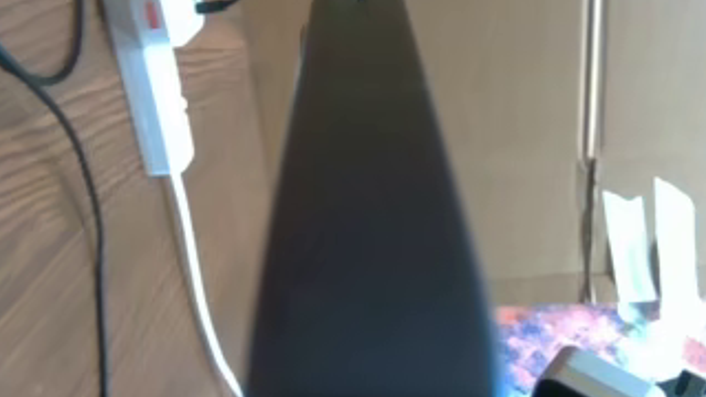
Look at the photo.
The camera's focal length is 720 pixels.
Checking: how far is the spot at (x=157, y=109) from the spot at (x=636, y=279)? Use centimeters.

Approximately 74.0 centimeters

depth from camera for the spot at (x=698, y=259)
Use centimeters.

Approximately 100.0 centimeters

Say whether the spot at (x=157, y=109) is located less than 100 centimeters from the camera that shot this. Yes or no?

Yes

